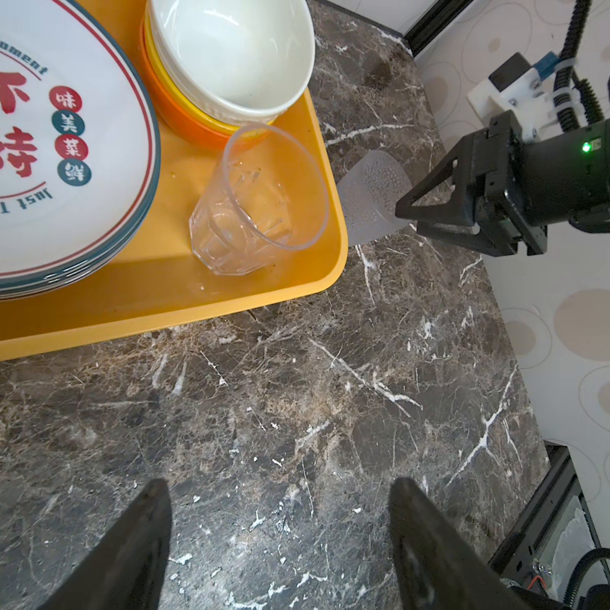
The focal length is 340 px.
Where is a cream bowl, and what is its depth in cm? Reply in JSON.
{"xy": [235, 47], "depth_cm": 27.1}
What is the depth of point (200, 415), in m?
0.258
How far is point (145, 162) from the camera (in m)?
0.228
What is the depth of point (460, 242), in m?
0.310
